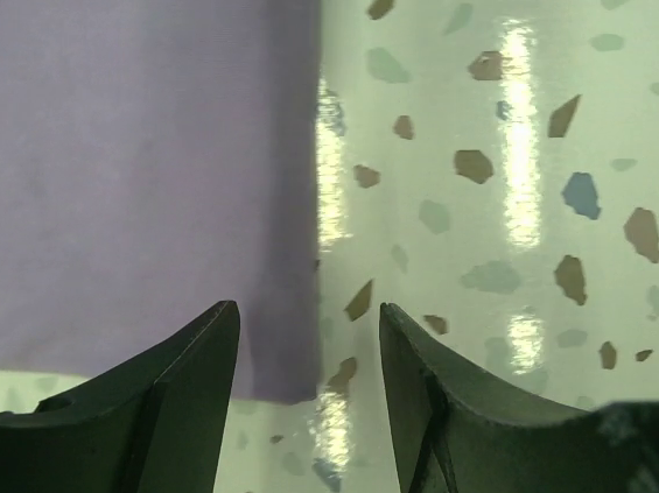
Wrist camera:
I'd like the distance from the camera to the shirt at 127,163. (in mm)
Around 199 millimeters.
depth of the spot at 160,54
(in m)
Around 0.196 meters.
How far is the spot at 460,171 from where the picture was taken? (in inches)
Around 7.0 inches.
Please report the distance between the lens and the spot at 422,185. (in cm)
Around 18.0 centimeters.
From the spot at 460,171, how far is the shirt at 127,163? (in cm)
Around 14.2 centimeters.
